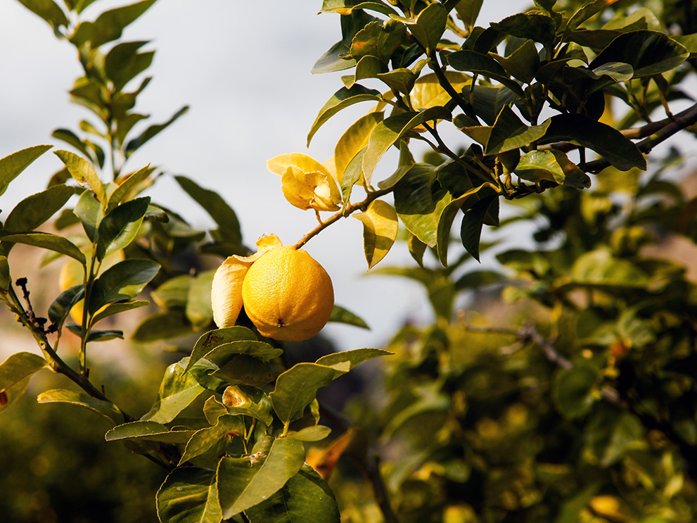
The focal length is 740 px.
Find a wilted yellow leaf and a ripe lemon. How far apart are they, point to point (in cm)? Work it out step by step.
Wilted yellow leaf: at (378, 230), depth ≈ 54.2 cm
Ripe lemon: at (288, 295), depth ≈ 49.5 cm
Offset across the image ≈ 8.0 cm
Depth offset = 54.2 - 49.5 = 4.7 cm
Distance = sqrt(offset across the image^2 + depth offset^2) = sqrt(8.0^2 + 4.7^2) = 9.3 cm
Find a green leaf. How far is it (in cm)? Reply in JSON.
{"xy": [596, 139], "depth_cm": 49.1}
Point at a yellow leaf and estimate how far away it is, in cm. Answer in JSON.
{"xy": [354, 141], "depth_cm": 55.4}
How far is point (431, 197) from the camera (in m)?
0.536
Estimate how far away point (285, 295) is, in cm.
49.5
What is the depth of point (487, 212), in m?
0.535
